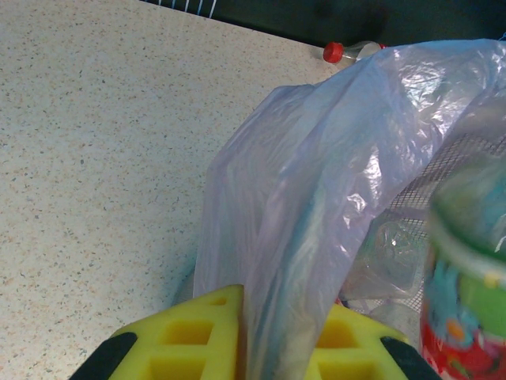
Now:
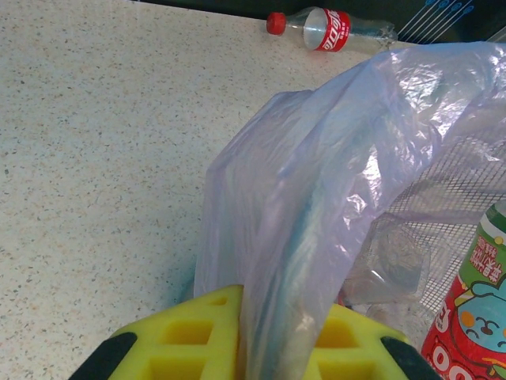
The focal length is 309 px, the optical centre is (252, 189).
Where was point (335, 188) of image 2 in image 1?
moved
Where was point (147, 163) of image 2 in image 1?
[204, 169]
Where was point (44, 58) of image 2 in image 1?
[124, 61]
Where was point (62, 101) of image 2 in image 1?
[135, 103]
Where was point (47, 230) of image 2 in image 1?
[111, 221]
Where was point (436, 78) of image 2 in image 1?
moved
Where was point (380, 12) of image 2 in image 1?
hidden
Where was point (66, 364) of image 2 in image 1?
hidden
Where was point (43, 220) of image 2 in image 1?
[108, 210]
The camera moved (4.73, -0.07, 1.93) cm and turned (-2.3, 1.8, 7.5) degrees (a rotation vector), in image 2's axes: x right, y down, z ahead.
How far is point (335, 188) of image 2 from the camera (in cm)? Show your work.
Same point in image 1: it moved, so can't triangulate
Depth ~ 6.2 cm
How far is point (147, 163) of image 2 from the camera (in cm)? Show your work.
Same point in image 1: (204, 169)
Lens distortion: small
Without the rotation = (204, 169) rotated by (2.3, -1.8, -7.5) degrees = (191, 164)
Disparity in x = 191 - 147 = 44 px
Pixels from centre = 191 - 252 = -61 px
Depth = (focal length * move right - pixels from centre * move ahead) / disparity = (309 * 4.73 - (-61) * 1.93) / 44 = (1461.57 - (-117.73)) / 44 = 1579.3 / 44 = 35.9 cm
